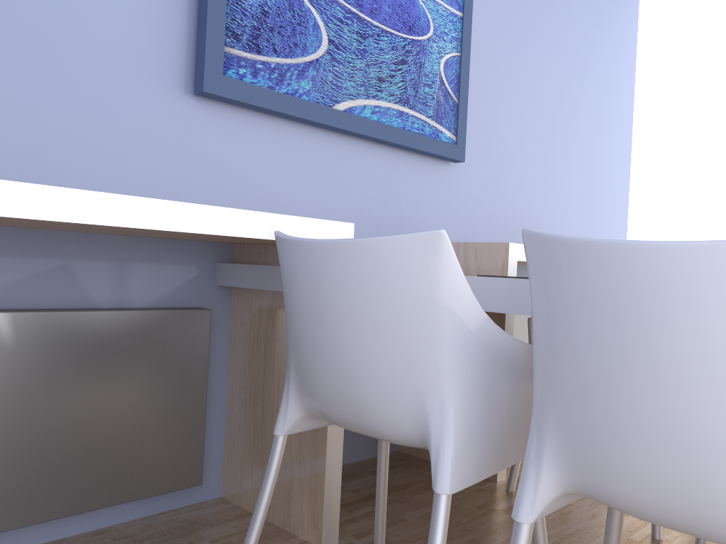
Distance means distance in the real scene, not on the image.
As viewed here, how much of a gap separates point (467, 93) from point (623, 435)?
2.09m

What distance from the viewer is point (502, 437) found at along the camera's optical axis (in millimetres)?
1126

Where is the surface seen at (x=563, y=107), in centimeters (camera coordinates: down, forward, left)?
(-89, 339, -108)

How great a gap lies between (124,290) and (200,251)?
26 centimetres

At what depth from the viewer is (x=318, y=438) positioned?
163 cm

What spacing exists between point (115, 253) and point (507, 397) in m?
1.09

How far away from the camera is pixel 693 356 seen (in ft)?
2.30

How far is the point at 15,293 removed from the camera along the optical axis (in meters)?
1.49

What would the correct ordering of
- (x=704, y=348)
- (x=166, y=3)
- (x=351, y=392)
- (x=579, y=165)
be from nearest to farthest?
1. (x=704, y=348)
2. (x=351, y=392)
3. (x=166, y=3)
4. (x=579, y=165)

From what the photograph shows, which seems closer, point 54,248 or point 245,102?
point 54,248

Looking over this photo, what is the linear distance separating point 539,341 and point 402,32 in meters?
1.75

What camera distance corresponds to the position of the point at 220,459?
6.31ft

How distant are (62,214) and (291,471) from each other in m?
0.93

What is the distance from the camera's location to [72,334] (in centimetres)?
151

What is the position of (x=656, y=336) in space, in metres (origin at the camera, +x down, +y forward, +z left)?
(0.07, 0.73, -0.34)

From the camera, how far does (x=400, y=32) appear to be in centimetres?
233

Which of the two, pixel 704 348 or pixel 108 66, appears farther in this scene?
pixel 108 66

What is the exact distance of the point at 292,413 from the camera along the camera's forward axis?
131 centimetres

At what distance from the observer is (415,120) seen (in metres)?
2.41

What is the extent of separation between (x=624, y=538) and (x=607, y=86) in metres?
2.83

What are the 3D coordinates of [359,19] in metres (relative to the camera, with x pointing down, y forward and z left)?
(-0.88, 2.18, 0.01)

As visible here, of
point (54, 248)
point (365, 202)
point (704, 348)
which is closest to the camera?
point (704, 348)
